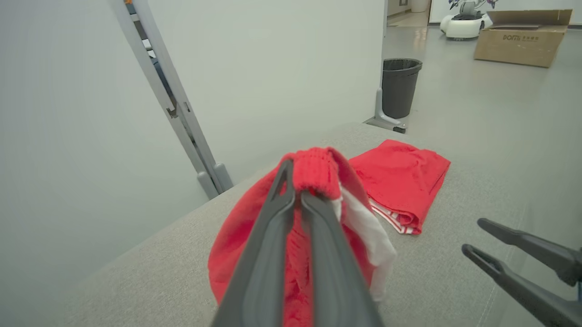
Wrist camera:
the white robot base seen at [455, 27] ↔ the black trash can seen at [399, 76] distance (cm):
202.9
